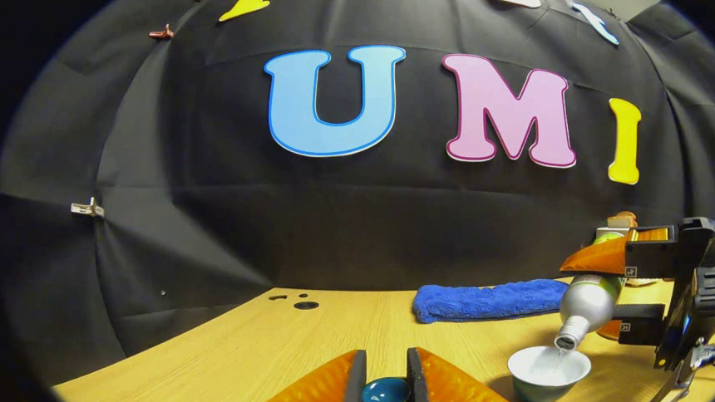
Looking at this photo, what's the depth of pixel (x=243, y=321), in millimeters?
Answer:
Roughly 405 mm
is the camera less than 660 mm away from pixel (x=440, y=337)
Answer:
Yes
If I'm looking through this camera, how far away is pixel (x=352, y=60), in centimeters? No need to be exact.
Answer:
Roughly 56 cm
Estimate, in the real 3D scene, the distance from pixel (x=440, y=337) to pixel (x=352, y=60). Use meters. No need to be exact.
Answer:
Roughly 0.67 m
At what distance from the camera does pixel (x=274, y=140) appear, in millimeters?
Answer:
Roughly 582 mm
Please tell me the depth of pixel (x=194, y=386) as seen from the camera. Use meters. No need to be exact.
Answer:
Roughly 0.18 m
